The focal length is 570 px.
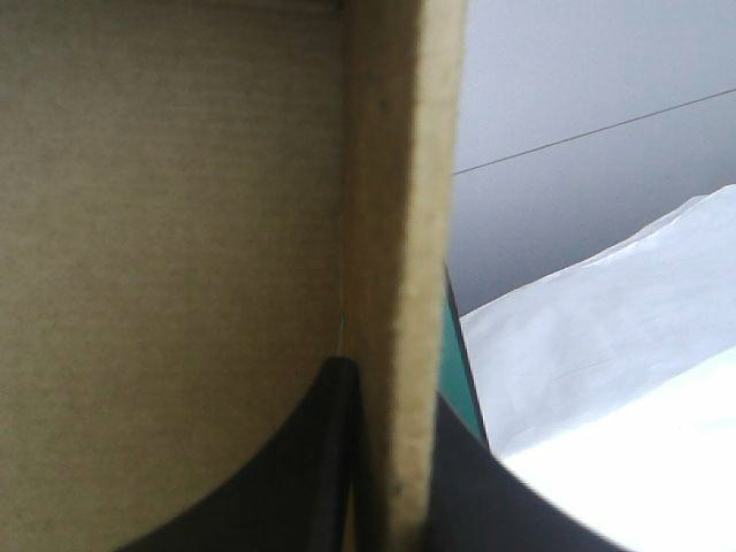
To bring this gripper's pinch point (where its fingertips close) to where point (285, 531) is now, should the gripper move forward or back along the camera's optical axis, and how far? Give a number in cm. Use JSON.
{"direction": "back", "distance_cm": 6.1}

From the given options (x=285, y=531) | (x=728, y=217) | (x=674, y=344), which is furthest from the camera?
(x=728, y=217)

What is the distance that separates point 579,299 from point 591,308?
0.85 inches

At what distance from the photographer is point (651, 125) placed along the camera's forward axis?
54.1cm

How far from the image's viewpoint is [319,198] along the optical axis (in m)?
0.15

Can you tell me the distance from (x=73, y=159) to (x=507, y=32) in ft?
1.45

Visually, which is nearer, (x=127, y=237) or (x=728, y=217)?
(x=127, y=237)

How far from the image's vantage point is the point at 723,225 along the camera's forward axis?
487 mm

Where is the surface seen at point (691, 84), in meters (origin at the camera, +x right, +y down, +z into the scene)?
(0.298, -0.152, 0.527)

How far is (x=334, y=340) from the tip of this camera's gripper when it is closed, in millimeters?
40

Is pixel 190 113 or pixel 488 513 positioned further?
pixel 190 113

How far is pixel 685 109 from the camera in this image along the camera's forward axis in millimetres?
538

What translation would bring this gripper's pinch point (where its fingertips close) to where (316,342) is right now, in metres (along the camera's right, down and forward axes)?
(-0.015, -0.006, 0.038)

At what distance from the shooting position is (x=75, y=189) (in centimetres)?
14.9

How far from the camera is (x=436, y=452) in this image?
8.2 centimetres

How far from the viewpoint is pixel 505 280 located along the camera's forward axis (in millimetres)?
571

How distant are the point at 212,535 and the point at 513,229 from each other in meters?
0.53

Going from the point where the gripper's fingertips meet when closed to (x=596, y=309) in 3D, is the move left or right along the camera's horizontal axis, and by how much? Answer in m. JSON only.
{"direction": "right", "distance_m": 0.185}

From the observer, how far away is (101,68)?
14.4cm

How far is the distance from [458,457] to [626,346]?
1.215 feet

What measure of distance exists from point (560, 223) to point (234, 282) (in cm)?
46.6

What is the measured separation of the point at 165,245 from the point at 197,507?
9.7 centimetres

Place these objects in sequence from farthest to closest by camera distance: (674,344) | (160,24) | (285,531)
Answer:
(674,344) → (160,24) → (285,531)

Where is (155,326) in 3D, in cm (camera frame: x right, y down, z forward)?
(-5.8, 2.1, 15.6)

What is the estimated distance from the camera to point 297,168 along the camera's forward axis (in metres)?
0.15

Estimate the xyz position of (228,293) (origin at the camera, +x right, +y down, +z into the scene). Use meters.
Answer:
(-0.038, 0.012, 0.156)

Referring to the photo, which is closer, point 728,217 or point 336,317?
point 336,317
